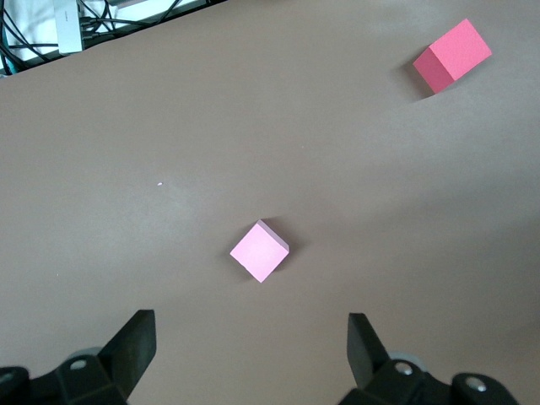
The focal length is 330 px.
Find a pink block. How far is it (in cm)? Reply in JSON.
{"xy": [261, 249], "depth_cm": 46.3}
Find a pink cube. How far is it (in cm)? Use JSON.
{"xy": [460, 50], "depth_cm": 43.6}
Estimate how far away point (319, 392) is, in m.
0.532
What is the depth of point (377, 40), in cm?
49.9
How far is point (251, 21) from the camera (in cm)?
50.8
